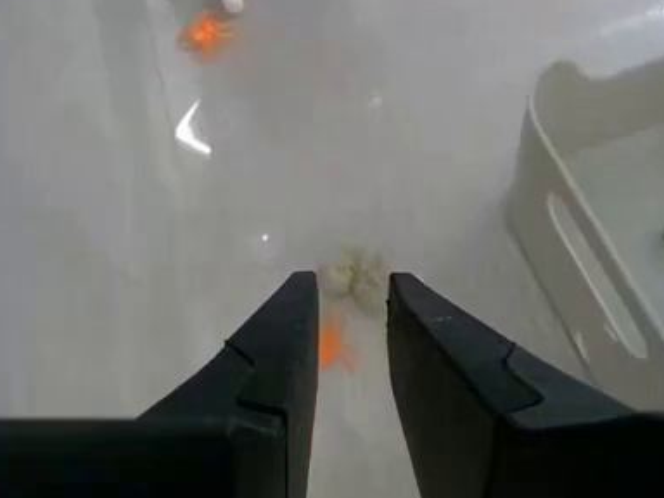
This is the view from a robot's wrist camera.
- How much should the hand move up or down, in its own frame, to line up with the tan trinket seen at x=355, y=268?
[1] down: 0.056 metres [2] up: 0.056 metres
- 1
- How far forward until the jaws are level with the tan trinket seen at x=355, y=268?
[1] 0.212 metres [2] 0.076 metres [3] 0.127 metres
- 3
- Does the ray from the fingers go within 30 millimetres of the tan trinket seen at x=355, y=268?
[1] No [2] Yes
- 1
